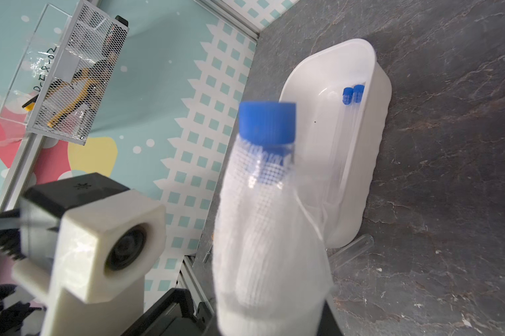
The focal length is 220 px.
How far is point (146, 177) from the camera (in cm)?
63.0
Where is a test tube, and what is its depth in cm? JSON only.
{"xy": [269, 166], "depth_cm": 6.1}
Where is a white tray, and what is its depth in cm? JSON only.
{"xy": [375, 76], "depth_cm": 24.4}
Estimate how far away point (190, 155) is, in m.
0.695
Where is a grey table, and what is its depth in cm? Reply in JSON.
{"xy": [473, 142], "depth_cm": 20.2}
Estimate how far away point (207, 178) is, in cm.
72.8
